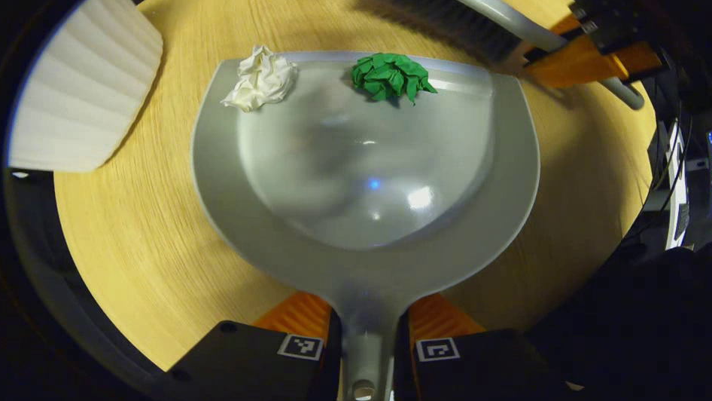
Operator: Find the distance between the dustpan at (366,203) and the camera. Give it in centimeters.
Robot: 14.6 cm
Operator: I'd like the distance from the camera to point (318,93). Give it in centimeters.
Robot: 14.2 cm
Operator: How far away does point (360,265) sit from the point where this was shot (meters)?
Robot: 0.131 m
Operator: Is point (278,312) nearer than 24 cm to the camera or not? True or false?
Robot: True
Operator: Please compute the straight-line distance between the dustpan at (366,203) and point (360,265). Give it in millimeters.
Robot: 42 mm
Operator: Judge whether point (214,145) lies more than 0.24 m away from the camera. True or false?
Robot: False
